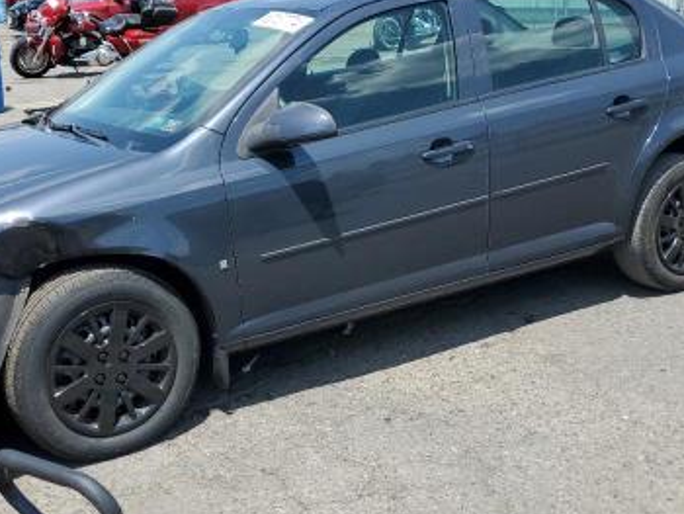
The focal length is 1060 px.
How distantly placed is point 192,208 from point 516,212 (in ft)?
5.00

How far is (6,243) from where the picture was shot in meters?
3.53

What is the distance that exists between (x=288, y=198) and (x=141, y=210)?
1.88 feet

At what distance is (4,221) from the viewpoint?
3.55m

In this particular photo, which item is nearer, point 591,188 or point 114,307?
point 114,307

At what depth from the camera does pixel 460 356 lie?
4.65m

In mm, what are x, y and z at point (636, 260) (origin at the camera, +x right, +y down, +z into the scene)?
(1398, 17, 5118)

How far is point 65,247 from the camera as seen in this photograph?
11.9 ft

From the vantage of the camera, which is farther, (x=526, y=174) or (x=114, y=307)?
(x=526, y=174)

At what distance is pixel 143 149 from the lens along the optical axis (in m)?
3.99

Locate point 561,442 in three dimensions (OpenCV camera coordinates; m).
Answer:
(0.79, 0.67, 3.87)

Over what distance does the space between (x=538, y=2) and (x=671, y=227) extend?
128 cm

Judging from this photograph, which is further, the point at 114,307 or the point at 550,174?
the point at 550,174

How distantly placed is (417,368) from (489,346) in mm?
405

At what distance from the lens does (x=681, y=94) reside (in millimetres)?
5077

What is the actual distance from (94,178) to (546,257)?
2.09 m

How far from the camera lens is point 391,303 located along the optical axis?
437 centimetres

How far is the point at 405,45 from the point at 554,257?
1192mm

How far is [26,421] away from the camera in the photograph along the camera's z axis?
356 centimetres

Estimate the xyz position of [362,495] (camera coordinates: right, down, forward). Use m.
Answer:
(0.07, 0.79, 3.55)

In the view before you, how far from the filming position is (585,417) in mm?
4065
